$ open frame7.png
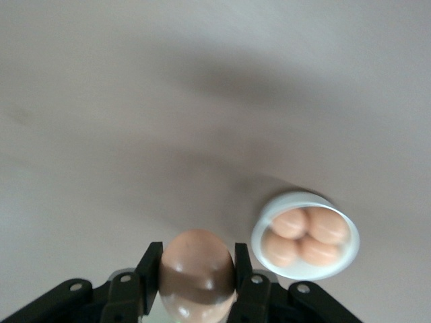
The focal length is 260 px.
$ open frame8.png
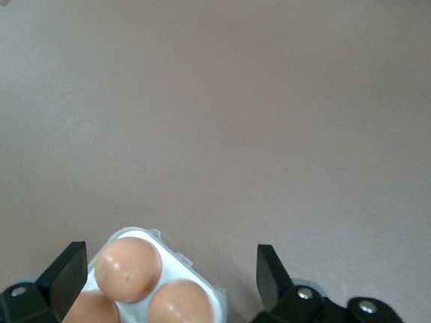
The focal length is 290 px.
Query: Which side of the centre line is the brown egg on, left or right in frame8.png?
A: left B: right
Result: A
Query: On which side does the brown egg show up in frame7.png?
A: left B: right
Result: B
